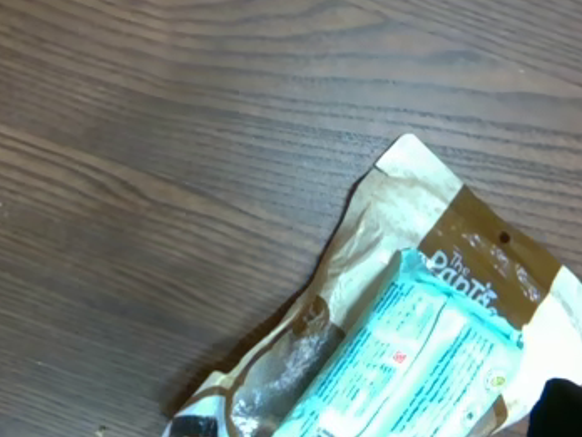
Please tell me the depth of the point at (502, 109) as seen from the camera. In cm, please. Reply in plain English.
The z-distance from the camera to the point at (502, 109) is 31.0 centimeters.
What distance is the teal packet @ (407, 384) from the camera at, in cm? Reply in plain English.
The camera is separated from the teal packet @ (407, 384) by 25.8 centimeters.
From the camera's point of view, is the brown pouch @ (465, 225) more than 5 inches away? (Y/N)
Y.
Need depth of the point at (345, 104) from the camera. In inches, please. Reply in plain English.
The point at (345, 104) has a depth from the camera of 11.8 inches.
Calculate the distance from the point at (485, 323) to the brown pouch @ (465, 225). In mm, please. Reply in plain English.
Taking depth into account, the point at (485, 323) and the brown pouch @ (465, 225) are 56 millimeters apart.
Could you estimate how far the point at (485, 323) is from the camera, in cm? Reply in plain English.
The point at (485, 323) lies at roughly 26.4 centimeters from the camera.
